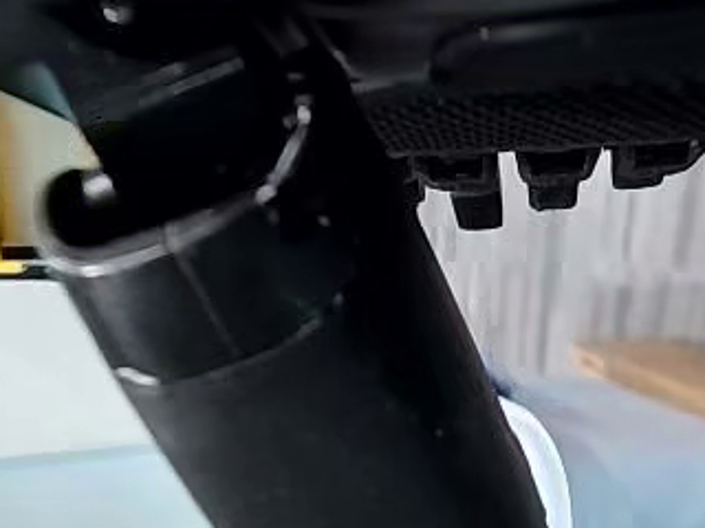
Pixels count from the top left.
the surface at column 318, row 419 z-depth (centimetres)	6
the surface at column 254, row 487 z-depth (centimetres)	6
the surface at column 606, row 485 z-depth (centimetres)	40
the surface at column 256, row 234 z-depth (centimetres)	5
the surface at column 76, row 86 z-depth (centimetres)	6
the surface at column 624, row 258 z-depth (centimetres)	104
